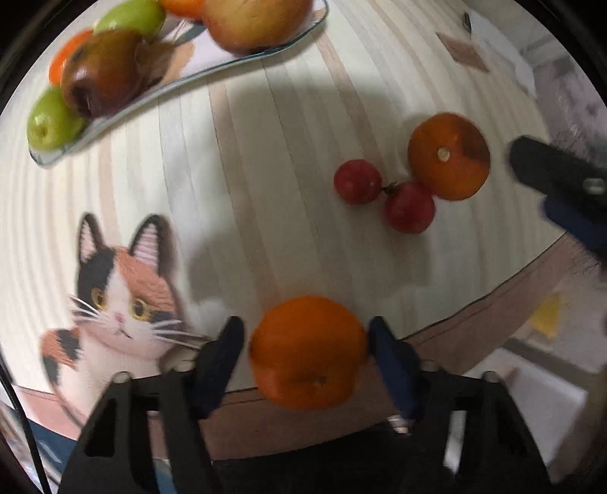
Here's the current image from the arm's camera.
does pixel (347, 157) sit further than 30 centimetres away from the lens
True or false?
false
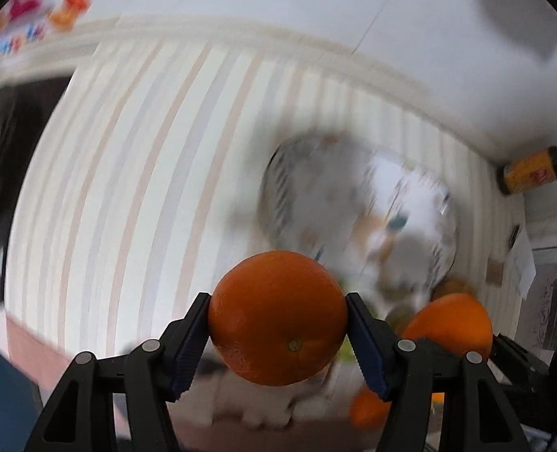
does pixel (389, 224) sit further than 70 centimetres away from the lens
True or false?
false
